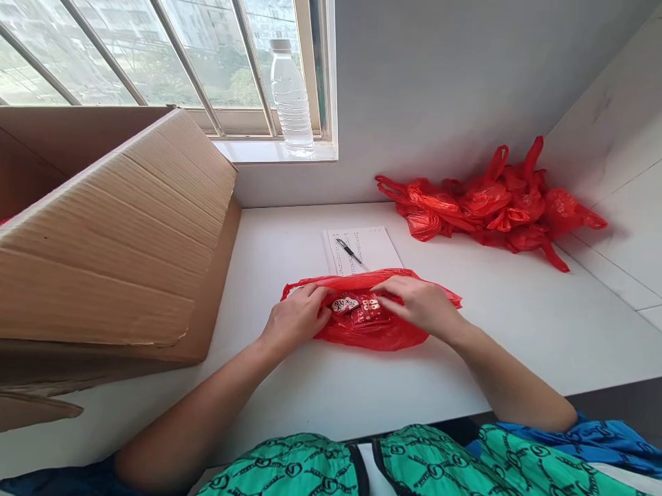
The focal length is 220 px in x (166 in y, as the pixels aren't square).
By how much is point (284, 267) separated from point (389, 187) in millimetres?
416

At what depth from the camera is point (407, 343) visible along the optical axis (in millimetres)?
319

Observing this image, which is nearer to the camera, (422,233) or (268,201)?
(422,233)

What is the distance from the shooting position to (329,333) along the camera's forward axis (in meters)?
0.338

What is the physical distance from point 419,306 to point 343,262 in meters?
0.221

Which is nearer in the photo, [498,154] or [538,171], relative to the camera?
[498,154]

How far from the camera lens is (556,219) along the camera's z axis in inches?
15.95

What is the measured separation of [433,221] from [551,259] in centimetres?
30.4

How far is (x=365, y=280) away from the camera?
1.290 feet

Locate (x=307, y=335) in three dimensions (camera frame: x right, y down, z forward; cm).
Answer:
(-3.2, 16.1, 30.8)

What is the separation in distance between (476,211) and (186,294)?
550mm

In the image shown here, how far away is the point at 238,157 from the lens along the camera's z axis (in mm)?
657

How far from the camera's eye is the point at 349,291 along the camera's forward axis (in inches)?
15.62

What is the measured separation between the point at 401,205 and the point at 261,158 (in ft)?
1.422

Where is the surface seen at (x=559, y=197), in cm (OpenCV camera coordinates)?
(48.5, -14.2, 40.2)

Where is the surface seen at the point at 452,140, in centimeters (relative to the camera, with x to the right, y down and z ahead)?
(32.4, -38.1, 54.1)

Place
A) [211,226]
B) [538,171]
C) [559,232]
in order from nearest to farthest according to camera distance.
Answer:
[211,226]
[559,232]
[538,171]

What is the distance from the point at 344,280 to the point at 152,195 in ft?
0.985

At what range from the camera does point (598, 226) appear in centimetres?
36.7

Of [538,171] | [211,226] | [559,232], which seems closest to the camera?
[211,226]

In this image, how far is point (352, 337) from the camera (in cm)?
33.3

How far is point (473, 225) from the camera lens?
47.3 centimetres

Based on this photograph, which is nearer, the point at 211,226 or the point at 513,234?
the point at 211,226
